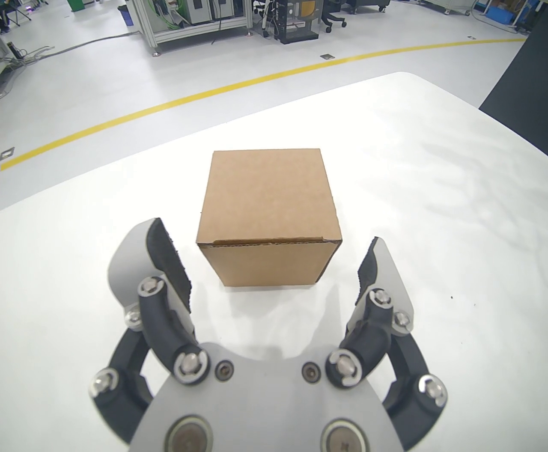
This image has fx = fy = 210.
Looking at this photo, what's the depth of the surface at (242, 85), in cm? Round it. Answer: 170
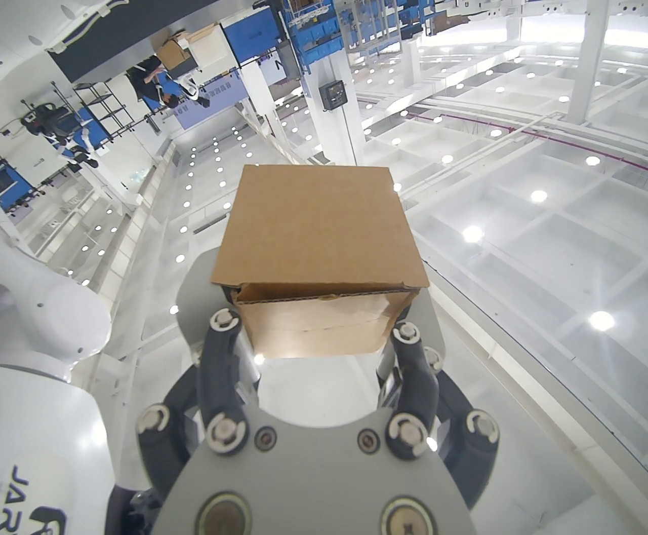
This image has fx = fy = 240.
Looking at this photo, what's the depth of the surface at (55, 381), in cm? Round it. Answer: 23
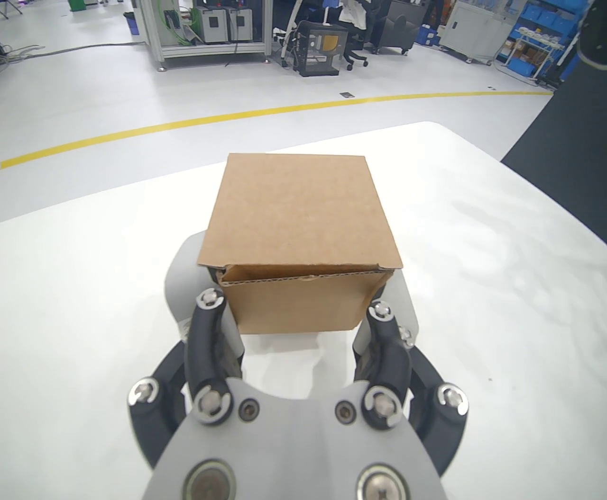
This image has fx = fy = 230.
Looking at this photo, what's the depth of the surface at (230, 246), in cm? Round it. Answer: 9
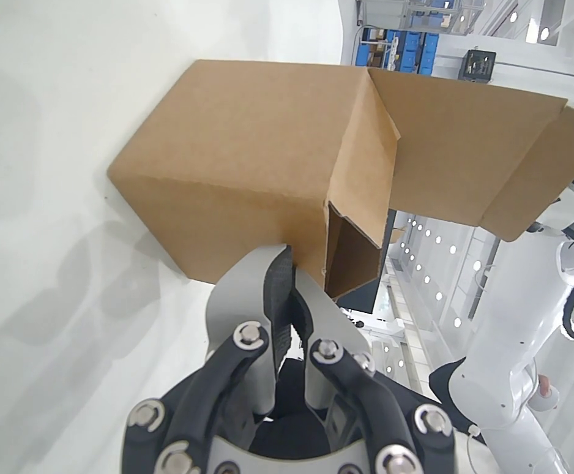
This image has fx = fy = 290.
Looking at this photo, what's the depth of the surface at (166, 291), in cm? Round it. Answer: 15
